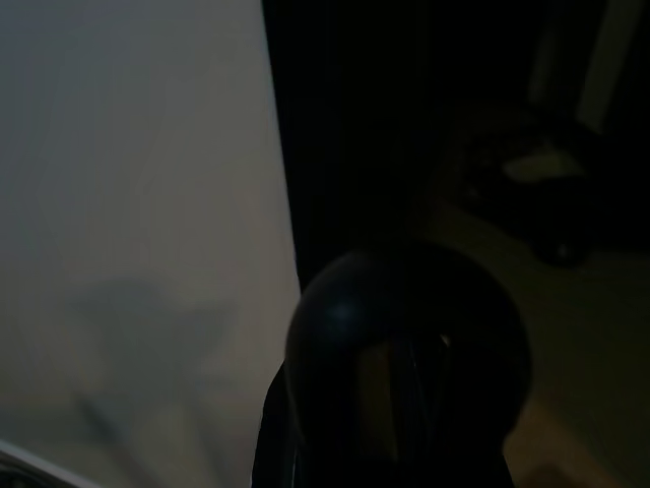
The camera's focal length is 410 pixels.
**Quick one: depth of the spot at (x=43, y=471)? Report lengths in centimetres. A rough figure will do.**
66 cm

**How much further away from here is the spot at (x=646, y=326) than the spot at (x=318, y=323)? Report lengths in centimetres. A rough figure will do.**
79 cm

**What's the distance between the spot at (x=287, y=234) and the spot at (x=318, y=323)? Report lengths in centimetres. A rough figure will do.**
13 cm

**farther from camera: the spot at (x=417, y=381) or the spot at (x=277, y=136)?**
The spot at (x=277, y=136)

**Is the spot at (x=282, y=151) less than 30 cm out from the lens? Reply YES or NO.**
YES

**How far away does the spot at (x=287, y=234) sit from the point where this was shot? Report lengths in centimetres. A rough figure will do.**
18 cm

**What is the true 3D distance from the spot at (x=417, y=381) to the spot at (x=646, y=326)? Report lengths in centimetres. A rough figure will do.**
103 cm

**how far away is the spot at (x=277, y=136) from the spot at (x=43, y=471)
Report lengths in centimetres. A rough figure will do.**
78 cm

